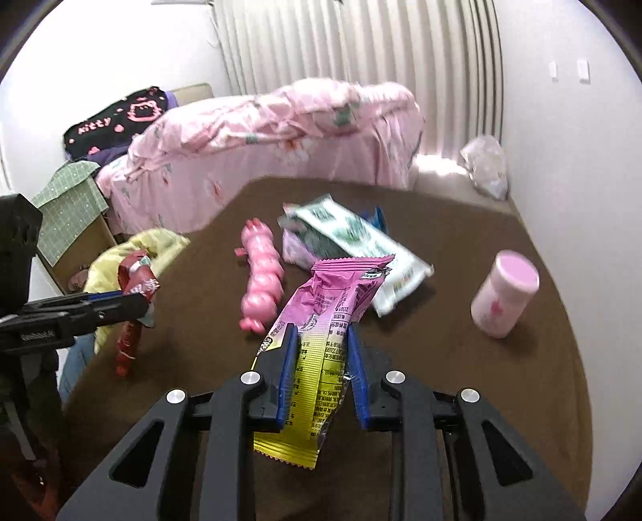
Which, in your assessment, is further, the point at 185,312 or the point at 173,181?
the point at 173,181

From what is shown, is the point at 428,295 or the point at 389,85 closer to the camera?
the point at 428,295

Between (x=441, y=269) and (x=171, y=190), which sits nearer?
(x=441, y=269)

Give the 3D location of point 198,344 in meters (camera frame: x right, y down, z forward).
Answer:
(-0.114, 0.069, 0.201)

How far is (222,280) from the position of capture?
10.35 inches

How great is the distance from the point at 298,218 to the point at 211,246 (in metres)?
0.133

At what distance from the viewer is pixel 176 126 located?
1.798 feet

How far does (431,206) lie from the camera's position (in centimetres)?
38.3

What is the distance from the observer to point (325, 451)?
135 millimetres

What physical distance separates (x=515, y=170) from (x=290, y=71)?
7.040 feet

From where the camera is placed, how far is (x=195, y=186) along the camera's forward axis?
0.717 meters

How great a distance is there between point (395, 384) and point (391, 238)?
26.2cm

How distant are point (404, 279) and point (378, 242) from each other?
50mm

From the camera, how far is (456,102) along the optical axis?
147.3 centimetres

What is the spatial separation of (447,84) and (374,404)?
2281 millimetres

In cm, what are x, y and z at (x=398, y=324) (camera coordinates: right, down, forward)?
(6.9, 5.0, 21.4)

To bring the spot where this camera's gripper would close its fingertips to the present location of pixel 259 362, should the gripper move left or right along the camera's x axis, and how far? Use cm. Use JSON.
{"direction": "left", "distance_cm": 2.5}

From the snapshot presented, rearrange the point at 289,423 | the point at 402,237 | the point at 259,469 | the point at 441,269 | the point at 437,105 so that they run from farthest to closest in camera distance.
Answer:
the point at 437,105, the point at 402,237, the point at 441,269, the point at 259,469, the point at 289,423

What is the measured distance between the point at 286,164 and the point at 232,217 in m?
0.243

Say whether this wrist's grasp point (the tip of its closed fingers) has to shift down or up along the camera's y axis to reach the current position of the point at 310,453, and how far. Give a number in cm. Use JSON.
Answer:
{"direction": "down", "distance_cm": 5.2}

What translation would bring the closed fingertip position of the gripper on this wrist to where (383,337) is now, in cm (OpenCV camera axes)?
(5.2, 2.3, 7.6)

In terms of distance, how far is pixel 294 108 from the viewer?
459mm

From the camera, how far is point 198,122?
1.848 feet

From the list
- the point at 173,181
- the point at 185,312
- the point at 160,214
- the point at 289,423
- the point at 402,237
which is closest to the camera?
the point at 289,423

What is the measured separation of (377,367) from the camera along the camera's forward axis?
0.088m

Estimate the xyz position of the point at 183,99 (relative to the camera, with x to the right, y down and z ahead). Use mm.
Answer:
(-1304, -1597, 1653)

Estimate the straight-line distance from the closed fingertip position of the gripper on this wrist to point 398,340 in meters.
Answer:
0.101
